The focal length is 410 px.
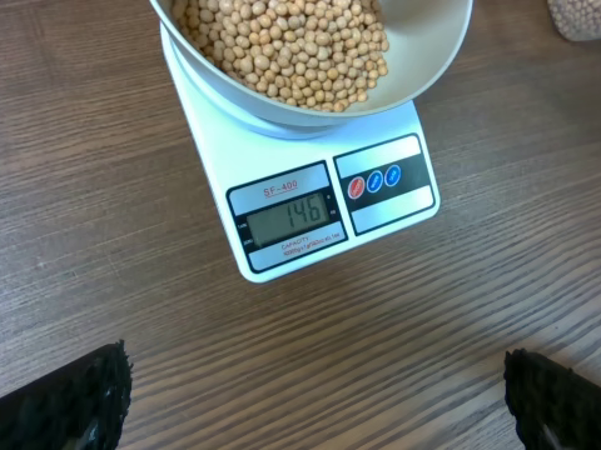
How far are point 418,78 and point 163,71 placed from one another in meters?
0.162

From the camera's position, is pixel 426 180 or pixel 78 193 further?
pixel 426 180

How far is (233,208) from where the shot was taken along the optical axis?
24.8 centimetres

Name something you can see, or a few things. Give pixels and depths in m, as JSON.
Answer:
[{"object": "scale", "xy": [329, 205], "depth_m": 0.266}]

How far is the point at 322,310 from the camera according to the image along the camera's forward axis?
277 millimetres

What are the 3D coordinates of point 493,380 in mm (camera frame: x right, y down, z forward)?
(150, 121, 304)

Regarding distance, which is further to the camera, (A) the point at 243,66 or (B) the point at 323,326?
(B) the point at 323,326

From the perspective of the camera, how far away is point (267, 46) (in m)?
0.217

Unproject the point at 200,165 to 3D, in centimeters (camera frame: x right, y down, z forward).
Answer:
(-6.3, -3.8, 26.6)

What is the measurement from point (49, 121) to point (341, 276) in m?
0.204

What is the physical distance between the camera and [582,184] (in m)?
0.342

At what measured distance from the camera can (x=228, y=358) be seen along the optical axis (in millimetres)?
260

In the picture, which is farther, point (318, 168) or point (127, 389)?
point (318, 168)

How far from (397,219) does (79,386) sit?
23.1cm

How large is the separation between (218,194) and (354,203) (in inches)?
3.49

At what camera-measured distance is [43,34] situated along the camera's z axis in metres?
0.252

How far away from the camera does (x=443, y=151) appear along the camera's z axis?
311 millimetres

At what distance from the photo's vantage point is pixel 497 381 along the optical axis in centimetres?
30.5
